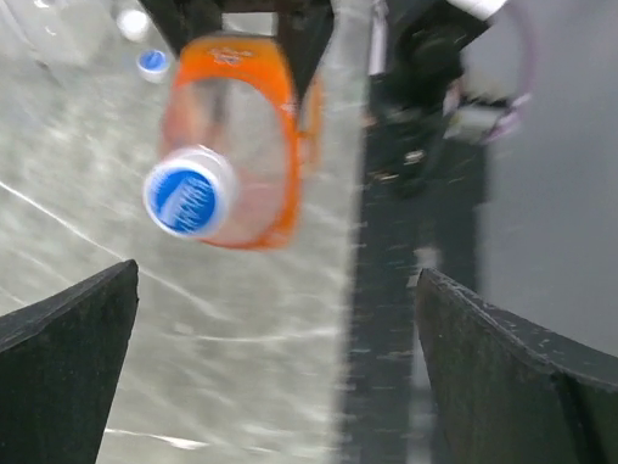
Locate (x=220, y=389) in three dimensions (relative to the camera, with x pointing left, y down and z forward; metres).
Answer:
(0.071, 0.125, 0.381)

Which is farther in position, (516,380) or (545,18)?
(545,18)

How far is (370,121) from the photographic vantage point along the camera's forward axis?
480mm

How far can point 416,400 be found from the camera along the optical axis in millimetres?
384

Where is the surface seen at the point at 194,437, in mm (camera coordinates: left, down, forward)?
(89, 158, 366)

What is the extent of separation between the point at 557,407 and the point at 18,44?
46.3 centimetres

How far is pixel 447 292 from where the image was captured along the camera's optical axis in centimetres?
12.2

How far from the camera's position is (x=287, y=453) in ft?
1.205

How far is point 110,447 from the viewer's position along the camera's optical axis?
360mm

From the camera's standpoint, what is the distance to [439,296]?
127 mm

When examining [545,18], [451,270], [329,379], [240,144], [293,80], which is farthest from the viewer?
[545,18]

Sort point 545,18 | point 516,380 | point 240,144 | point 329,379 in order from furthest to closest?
1. point 545,18
2. point 329,379
3. point 240,144
4. point 516,380

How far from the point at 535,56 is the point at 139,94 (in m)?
0.426

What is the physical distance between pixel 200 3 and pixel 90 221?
0.862 feet

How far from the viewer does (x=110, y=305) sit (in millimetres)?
128

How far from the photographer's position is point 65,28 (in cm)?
39.6

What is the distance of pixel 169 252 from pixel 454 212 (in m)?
0.262

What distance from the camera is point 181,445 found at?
0.364 m

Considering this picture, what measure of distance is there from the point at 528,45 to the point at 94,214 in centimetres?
48.8

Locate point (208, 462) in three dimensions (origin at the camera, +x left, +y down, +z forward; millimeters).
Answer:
(76, 175, 361)

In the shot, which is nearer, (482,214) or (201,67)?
(201,67)

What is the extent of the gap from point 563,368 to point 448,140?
1.392 feet

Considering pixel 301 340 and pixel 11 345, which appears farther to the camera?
pixel 301 340
